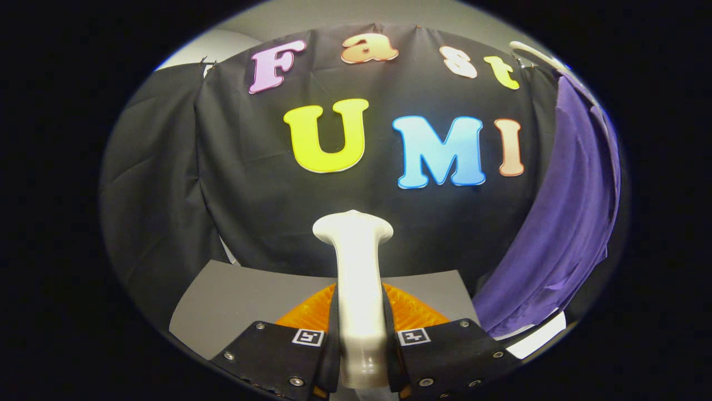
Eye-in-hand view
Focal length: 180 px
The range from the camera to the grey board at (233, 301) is 234 mm.
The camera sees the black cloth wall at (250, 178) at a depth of 668 mm.
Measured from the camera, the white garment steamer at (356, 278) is 121 mm away.
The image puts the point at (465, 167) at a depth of 678 mm.
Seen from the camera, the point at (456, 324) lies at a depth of 62 mm.
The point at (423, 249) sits 869 mm from the camera.
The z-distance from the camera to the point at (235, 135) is 579 mm.
